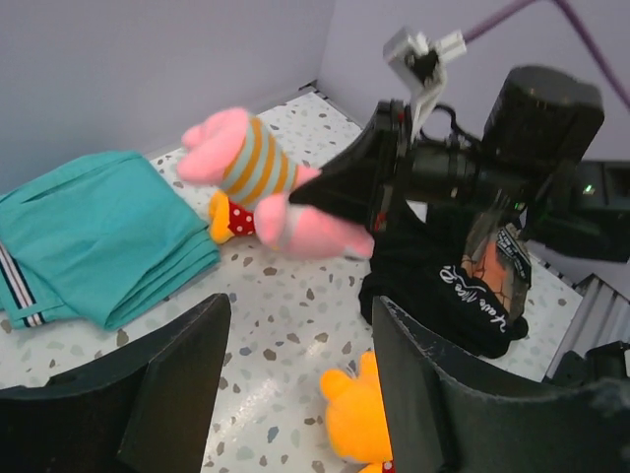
<question>What is the direct line distance between pixel (348, 189) and pixel (497, 123)?
A) 13.3 centimetres
B) 60.2 centimetres
C) 127.8 centimetres
D) 28.3 centimetres</question>
<answer>A</answer>
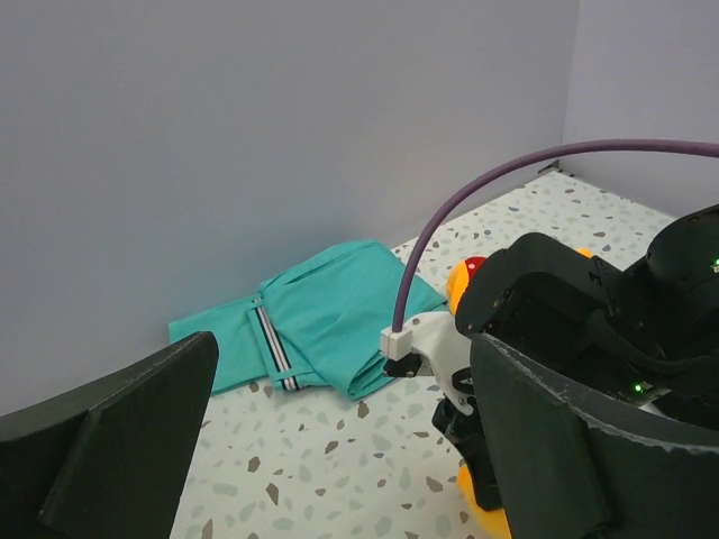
<question>What is the direct line distance between pixel (553, 332) and pixel (293, 135)?
A) 49.7 centimetres
B) 81.8 centimetres</question>
<answer>A</answer>
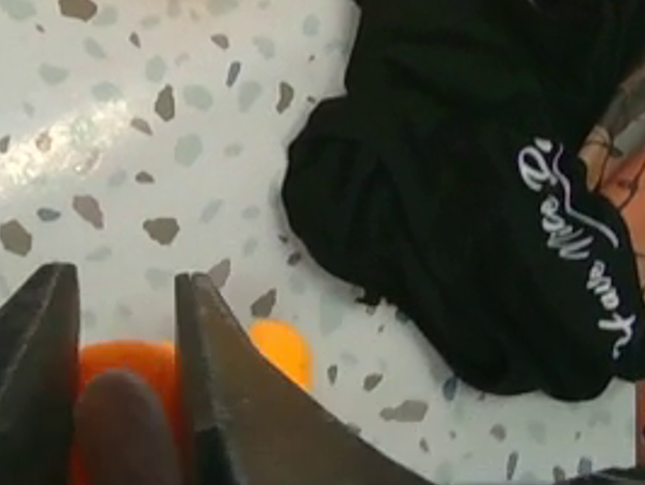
<question>What is the direct line distance between pixel (381, 423) and pixel (488, 10)?
A) 78.2 centimetres
B) 37.0 centimetres
C) 53.8 centimetres
D) 25.5 centimetres</question>
<answer>D</answer>
